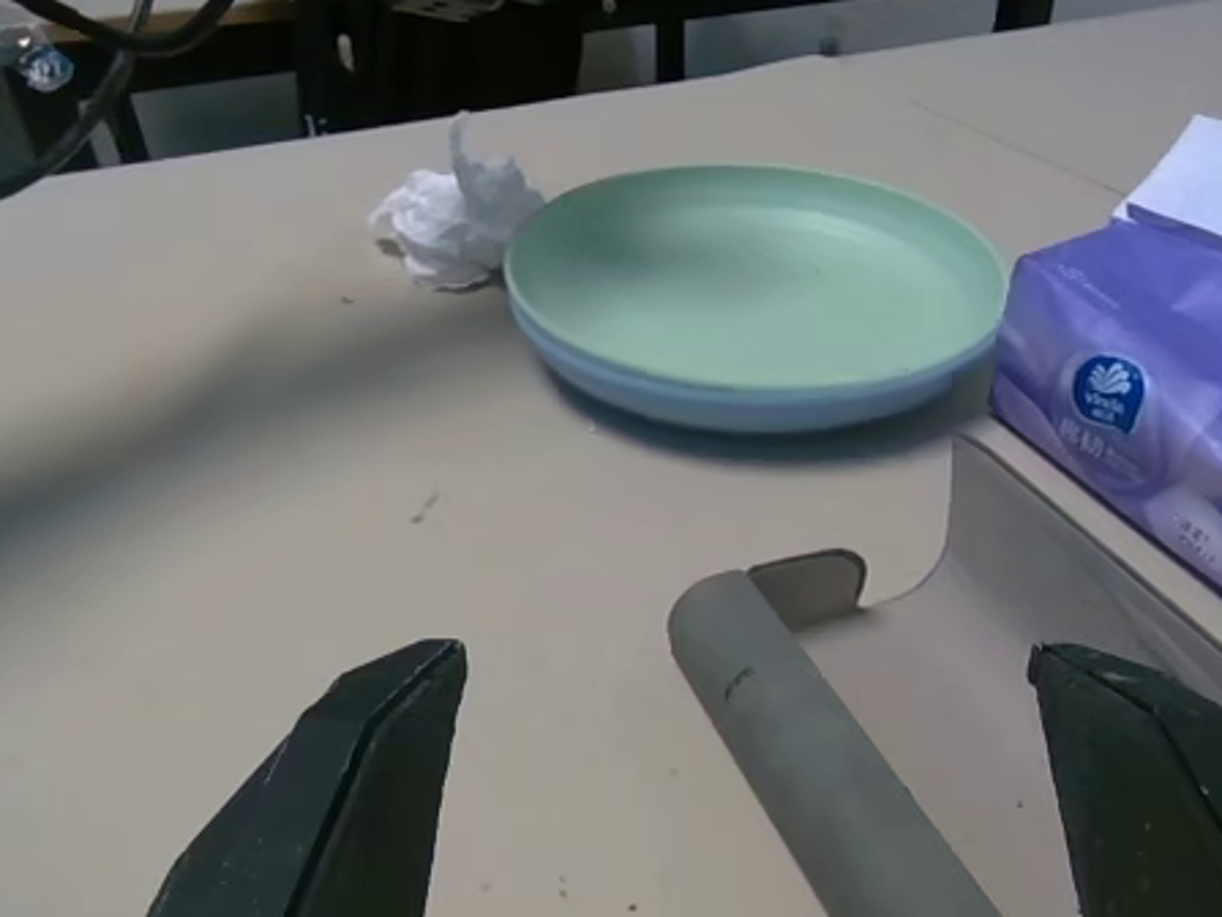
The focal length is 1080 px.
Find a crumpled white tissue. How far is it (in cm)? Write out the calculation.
Position in the image: (448, 208)
Edge pixels: (407, 271), (510, 158)
Size in pixels = √((510 − 407)² + (271 − 158)²) = 153 px
True size ≈ 6.5 cm
Depth = focal length × true size / size in pixels = 1080 × 6.5 / 153 = 45.9 cm
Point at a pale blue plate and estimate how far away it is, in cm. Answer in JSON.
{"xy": [675, 394], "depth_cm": 34.0}
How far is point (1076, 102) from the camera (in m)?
0.665
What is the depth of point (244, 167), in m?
0.580
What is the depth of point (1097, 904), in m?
0.102
